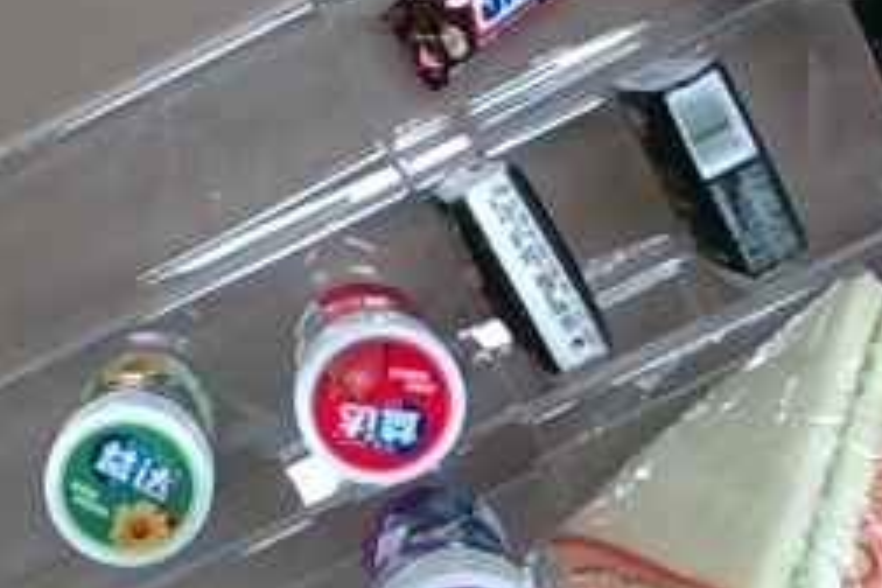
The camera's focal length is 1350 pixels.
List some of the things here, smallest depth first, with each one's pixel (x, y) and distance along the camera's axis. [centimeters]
1. white bottle green label: [127, 484]; 43.6 cm
2. small black box: [691, 120]; 44.8 cm
3. chocolate bar: [526, 271]; 45.3 cm

